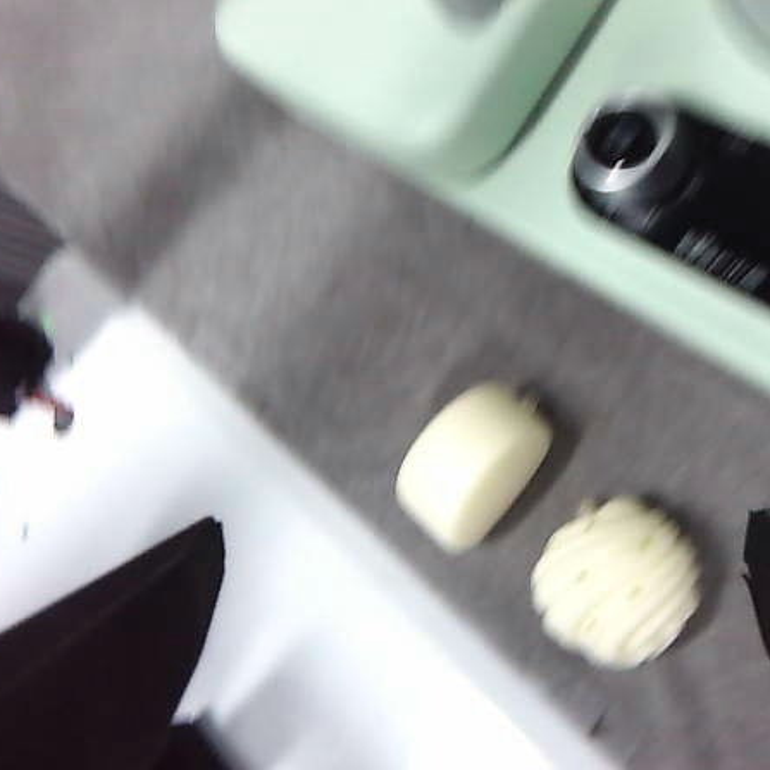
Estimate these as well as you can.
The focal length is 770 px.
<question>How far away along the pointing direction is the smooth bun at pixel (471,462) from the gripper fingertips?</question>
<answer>about 15.2 centimeters</answer>
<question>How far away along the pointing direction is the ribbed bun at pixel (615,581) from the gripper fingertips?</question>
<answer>about 11.3 centimeters</answer>
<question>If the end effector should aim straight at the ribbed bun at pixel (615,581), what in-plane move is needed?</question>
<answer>4.4 centimeters to the right, 9.5 centimeters down</answer>
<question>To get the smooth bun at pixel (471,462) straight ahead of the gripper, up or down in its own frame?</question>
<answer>down</answer>
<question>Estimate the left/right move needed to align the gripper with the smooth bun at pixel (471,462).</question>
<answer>0.5 centimeters to the left</answer>
